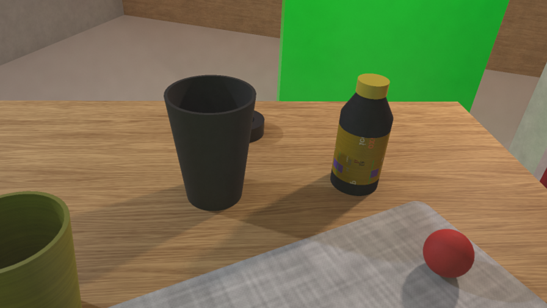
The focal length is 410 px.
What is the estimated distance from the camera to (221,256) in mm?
355

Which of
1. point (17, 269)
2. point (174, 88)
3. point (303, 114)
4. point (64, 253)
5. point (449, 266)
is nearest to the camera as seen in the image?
point (17, 269)

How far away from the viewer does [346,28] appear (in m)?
1.55

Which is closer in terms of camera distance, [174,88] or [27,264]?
[27,264]

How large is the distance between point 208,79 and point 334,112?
246 mm

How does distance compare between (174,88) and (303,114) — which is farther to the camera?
(303,114)

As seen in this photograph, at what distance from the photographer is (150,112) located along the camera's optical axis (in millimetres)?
563

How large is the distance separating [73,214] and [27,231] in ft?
0.36

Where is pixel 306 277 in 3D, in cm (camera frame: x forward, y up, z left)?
(33.8, -10.2, -2.7)

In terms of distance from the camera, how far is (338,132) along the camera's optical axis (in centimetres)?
41.7

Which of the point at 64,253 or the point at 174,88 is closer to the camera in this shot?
the point at 64,253

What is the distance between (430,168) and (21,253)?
41.5cm

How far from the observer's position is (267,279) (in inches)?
13.16

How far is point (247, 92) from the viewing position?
38.2cm

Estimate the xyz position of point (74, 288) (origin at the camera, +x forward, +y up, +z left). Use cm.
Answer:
(27.5, -9.0, 13.4)

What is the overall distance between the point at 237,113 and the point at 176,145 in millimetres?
71

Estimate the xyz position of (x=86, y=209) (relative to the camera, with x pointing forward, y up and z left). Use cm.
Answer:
(39.6, -5.4, 18.1)

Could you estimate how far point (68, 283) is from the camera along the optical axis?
263 millimetres

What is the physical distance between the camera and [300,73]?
1.63m

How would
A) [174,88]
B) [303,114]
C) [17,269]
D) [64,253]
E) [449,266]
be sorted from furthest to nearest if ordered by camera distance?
[303,114] > [174,88] > [449,266] > [64,253] > [17,269]

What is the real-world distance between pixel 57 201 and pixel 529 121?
1956 millimetres

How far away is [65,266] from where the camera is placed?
0.834 ft

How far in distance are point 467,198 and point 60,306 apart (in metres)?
0.39
